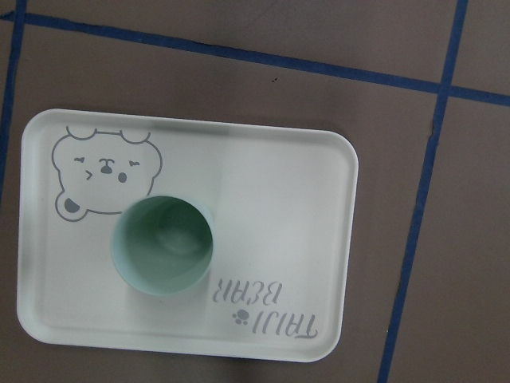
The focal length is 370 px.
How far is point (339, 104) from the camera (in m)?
0.346
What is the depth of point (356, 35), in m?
0.341
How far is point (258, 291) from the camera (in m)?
0.360
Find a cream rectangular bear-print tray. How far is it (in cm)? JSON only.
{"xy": [275, 187], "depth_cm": 35.2}
